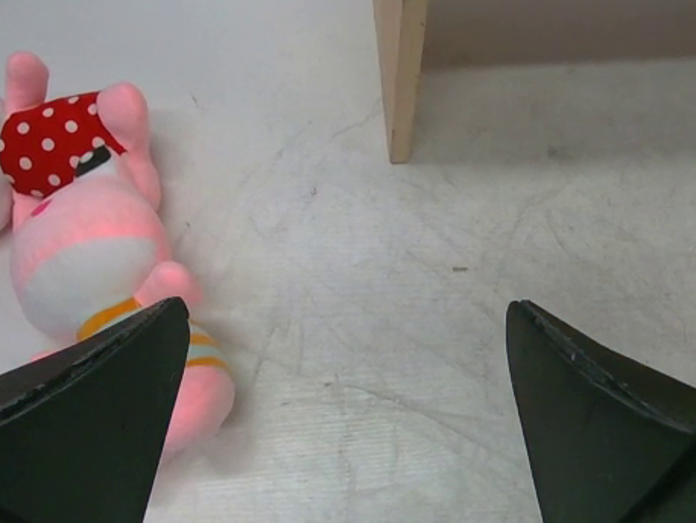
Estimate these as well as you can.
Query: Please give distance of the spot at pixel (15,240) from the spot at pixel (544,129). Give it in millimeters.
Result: Approximately 384 millimeters
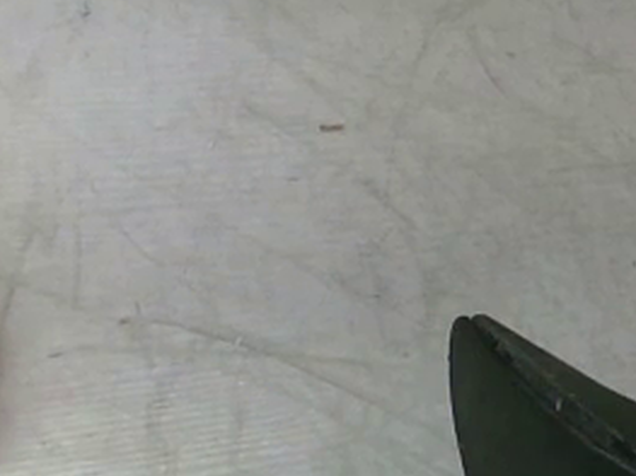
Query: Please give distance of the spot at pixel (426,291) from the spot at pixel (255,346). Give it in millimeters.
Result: Approximately 74 millimeters
